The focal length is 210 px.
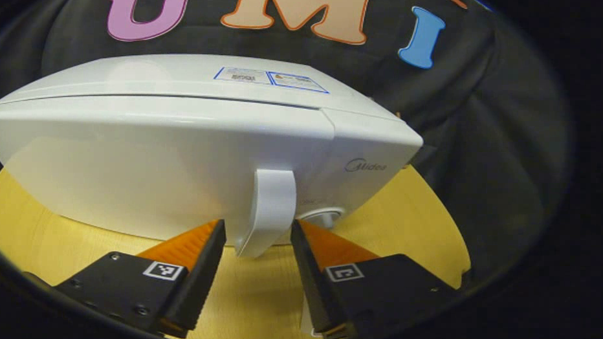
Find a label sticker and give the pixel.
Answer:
(264,79)

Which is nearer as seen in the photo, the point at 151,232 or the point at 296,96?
the point at 296,96

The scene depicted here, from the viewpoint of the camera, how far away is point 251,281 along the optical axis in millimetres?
230

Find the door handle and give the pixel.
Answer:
(269,208)

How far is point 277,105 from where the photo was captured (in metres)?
0.13

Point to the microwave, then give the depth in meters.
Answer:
(182,147), 0.099 meters

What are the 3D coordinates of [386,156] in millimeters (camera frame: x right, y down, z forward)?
(69, -10, 157)

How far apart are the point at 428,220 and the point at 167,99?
0.56m

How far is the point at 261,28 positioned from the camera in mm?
384

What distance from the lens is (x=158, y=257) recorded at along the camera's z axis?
0.252ft

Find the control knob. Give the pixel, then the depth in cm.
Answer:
(324, 217), 20.1 cm

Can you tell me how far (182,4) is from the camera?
275 mm

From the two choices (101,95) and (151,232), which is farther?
(151,232)

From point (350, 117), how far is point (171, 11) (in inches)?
20.92

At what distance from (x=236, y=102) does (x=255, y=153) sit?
0.04 metres

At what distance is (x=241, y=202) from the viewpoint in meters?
0.16

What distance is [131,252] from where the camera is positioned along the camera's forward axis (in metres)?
0.18

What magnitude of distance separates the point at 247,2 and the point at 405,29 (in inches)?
18.15

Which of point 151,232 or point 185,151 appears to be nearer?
point 185,151

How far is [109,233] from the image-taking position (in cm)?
17.9

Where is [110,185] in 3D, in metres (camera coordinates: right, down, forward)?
(-0.149, 0.020, 0.112)
